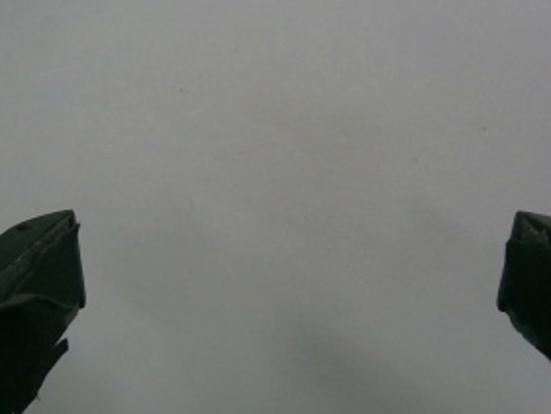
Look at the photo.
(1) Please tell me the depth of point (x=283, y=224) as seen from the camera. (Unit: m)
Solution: Approx. 0.176 metres.
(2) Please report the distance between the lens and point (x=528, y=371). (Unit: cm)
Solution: Approx. 14.9 centimetres.
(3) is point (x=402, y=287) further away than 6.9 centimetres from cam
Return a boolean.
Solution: True
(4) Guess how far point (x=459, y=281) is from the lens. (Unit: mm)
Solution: Approx. 165 millimetres.
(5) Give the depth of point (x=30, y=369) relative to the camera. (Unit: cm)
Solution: Approx. 7.0 centimetres.
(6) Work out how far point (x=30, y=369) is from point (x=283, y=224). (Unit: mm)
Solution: Approx. 117 millimetres.
